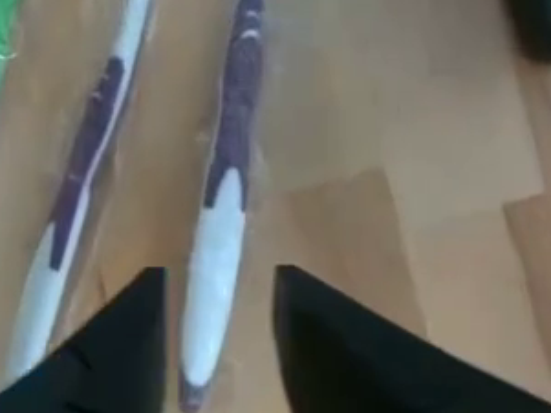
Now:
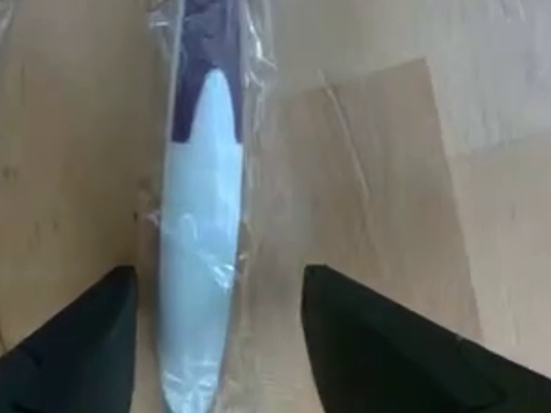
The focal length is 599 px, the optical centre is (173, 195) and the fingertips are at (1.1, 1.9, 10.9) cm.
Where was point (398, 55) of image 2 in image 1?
[365, 165]
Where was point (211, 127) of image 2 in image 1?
[227, 200]
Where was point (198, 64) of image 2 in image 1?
[223, 164]
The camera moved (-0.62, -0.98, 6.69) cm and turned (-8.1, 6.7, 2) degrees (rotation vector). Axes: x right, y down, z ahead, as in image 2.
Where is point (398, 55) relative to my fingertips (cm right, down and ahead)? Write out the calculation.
Match in image 1: (365, 165)
Lens distortion: small
Without the rotation = (365, 165) rotated by (8.1, -6.7, -2) degrees = (290, 76)
Shift in x = 290 - 398 = -108 px
Pixels from centre = 290 - 173 = 117 px
Depth = (focal length × move right - pixels from centre × move ahead) / shift = (599 × (-0.62) - 117 × 6.69) / (-108) = (-371.38 - 782.73) / (-108) = -1154.11 / (-108) = 10.7 cm
Right of the camera = (x - centre x) × depth / focal length = (398 - 173) × 10.7 / 599 = 4.0 cm
Down from the camera = (y - centre y) × depth / focal length = (55 - 195) × 10.7 / 599 = -2.5 cm
From the fingertips = (right, down, depth) - fingertips = (4.0, -2.5, 10.7) - (1.1, 1.9, 10.9) = (2.9, -4.4, -0.2) cm
Between the fingers? no
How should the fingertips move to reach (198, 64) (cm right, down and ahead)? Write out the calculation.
Match in image 1: (223, 164)
Lens distortion: too large to triangulate
Depth ≈ 9.3 cm
Right of the camera = (x - centre x) × depth / focal length = (198 - 173) × 9.3 / 599 = 0.4 cm
Down from the camera = (y - centre y) × depth / focal length = (64 - 195) × 9.3 / 599 = -2.0 cm
From the fingertips = (right, down, depth) - fingertips = (0.4, -2.0, 9.3) - (1.1, 1.9, 10.9) = (-0.7, -3.9, -1.6) cm
Between the fingers? no
